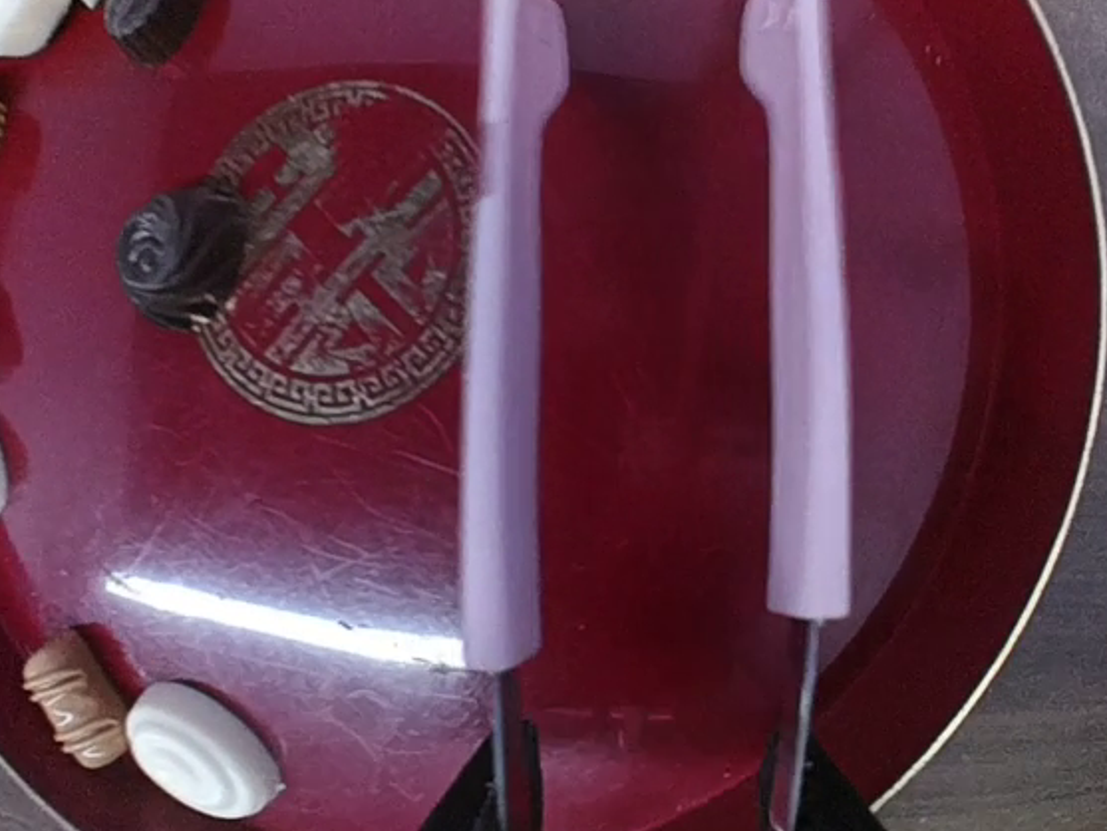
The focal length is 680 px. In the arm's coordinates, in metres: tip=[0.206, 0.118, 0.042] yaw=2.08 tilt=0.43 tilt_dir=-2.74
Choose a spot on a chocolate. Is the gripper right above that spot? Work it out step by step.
Chocolate: pixel (179, 255)
Spot straight below the gripper: (638, 665)
Gap right in the image ≈ -0.085 m
Gap up in the image ≈ 0.081 m
Image right, in the arm's axes = (cos(yaw), sin(yaw)) = (cos(2.08), sin(2.08)) = (-0.487, 0.873)
Image up, in the arm's axes = (-sin(yaw), cos(yaw)) = (-0.873, -0.487)
Move = gap right × image right + gap up × image up = -0.085 × (-0.487, 0.873) + 0.081 × (-0.873, -0.487) = (-0.029, -0.114) m
New position = tip + move = (0.206, 0.118) + (-0.029, -0.114) = (0.177, 0.004) m
Distance to move = √((-0.029)² + (-0.114)²) = 0.118 m
Lined up (within 0.02 m)? 0.118 ≥ 0.02, so no
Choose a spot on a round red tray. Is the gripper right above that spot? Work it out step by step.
Round red tray: pixel (233, 501)
Spot straight below the gripper: (638, 665)
Gap right in the image ≈ -0.084 m
Gap up in the image ≈ 0.033 m
Image right, in the arm's axes = (cos(yaw), sin(yaw)) = (cos(2.08), sin(2.08)) = (-0.487, 0.873)
Image up, in the arm's axes = (-sin(yaw), cos(yaw)) = (-0.873, -0.487)
Move = gap right × image right + gap up × image up = -0.084 × (-0.487, 0.873) + 0.033 × (-0.873, -0.487) = (0.012, -0.089) m
New position = tip + move = (0.206, 0.118) + (0.012, -0.089) = (0.218, 0.029) m
Distance to move = √(0.012² + (-0.089)²) = 0.090 m
Lined up (within 0.02 m)? 0.090 ≥ 0.02, so no
